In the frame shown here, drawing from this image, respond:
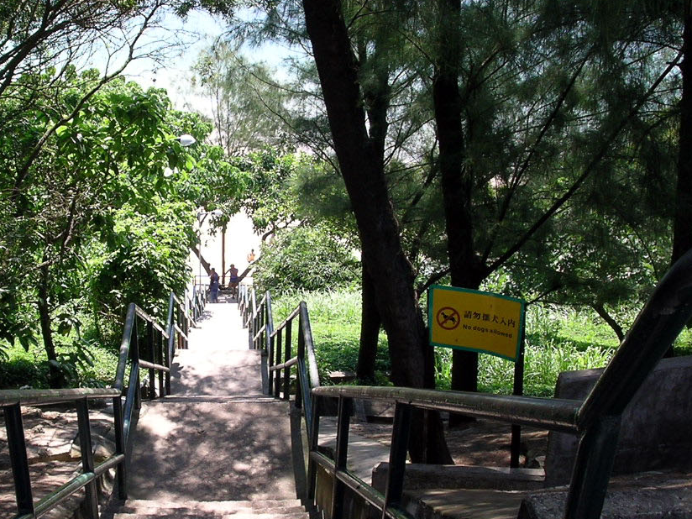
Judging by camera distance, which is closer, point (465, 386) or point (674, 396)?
point (674, 396)

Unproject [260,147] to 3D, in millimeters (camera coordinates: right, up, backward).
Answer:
(-1033, 1327, -9580)

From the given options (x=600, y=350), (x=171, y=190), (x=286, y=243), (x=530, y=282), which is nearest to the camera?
(x=530, y=282)

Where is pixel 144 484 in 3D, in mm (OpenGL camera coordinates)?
(-1545, -1724, -5920)

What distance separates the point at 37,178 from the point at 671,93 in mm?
5664

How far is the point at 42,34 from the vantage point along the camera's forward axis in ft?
21.8

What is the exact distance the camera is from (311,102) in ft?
27.1

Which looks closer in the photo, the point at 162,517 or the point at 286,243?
the point at 162,517

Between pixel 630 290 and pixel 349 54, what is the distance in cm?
406

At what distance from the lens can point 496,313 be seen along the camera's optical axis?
4743 millimetres

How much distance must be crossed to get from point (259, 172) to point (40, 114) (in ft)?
60.3

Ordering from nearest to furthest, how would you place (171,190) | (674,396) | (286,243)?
(674,396), (171,190), (286,243)

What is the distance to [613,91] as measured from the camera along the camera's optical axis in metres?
5.58

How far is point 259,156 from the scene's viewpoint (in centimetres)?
2432

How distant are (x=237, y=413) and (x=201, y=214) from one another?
1691 centimetres

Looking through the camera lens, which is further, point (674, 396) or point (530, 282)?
point (530, 282)

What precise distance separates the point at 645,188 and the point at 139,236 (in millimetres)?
6096

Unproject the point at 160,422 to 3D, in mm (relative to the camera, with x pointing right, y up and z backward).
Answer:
(-1638, -1447, -6883)

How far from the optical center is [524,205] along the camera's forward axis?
686 cm

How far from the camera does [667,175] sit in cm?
592

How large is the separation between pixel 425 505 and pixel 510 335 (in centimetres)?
247

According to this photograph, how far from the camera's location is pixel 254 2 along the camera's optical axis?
767 cm

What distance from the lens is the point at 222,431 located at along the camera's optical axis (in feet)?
22.4
